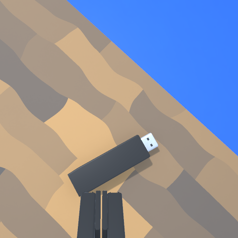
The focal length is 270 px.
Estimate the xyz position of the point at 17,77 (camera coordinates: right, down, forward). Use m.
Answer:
(-0.055, -0.022, 0.143)

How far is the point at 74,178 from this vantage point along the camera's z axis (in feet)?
0.44

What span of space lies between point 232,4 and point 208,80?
295mm

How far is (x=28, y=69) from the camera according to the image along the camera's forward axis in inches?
5.71

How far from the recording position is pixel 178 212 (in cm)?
14.3

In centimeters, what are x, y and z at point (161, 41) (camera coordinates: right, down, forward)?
(13.7, -25.3, 88.3)

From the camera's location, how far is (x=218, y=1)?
935 mm

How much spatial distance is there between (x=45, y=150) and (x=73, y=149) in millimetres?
14

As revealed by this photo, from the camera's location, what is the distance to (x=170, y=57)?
34.58 inches

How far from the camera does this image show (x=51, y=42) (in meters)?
0.15

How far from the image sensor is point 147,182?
5.63 inches

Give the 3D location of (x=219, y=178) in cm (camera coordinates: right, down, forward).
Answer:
(5.4, 3.2, 14.8)

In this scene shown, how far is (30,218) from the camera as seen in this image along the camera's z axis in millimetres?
133

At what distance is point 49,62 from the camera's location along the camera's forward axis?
0.15 m
